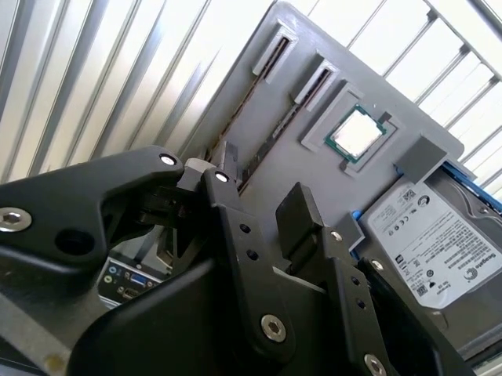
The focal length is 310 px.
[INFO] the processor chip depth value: 24.6cm.
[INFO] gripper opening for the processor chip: 3.6cm.
